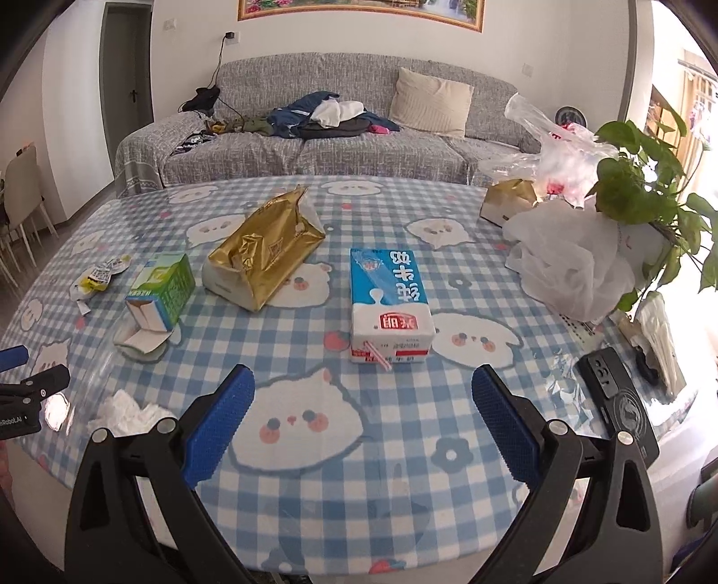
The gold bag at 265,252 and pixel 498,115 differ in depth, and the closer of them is the gold bag at 265,252.
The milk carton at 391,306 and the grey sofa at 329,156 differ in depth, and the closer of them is the milk carton.
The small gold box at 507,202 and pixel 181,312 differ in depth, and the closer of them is pixel 181,312.
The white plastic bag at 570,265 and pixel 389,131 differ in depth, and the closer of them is the white plastic bag at 570,265.
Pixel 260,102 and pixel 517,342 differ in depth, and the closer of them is pixel 517,342.
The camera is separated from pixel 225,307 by 0.26m.
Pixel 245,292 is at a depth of 0.24m.
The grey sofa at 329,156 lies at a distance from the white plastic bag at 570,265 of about 0.89m.
